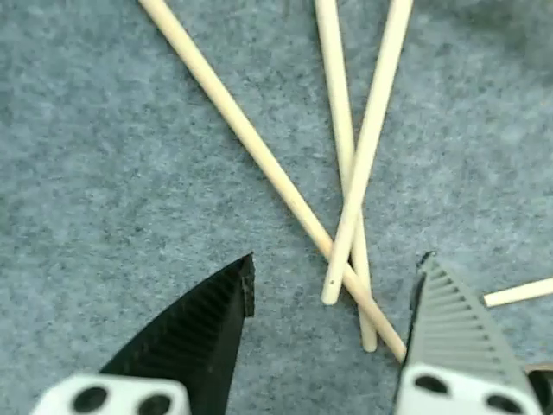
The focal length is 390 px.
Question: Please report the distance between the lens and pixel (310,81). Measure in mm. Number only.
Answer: 119

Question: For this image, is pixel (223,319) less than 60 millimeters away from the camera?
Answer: Nope

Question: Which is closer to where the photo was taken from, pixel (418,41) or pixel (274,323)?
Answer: pixel (418,41)

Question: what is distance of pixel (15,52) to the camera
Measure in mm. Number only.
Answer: 117

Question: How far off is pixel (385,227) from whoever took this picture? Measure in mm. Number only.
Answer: 140

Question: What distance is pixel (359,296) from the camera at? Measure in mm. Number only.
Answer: 139

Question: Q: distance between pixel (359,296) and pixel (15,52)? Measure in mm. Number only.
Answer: 135

